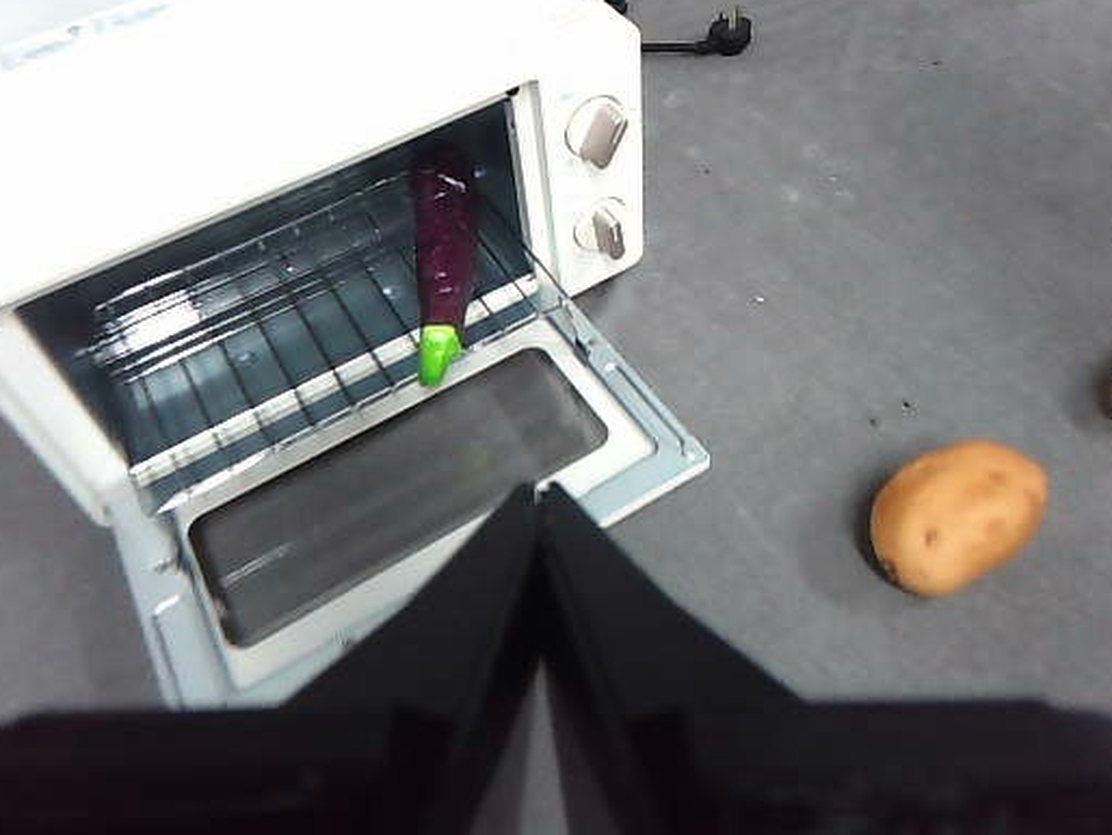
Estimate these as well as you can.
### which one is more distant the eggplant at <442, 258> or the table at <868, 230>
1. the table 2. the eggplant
1

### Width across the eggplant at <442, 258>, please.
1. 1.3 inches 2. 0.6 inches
1

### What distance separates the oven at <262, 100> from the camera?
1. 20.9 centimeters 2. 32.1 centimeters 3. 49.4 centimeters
3

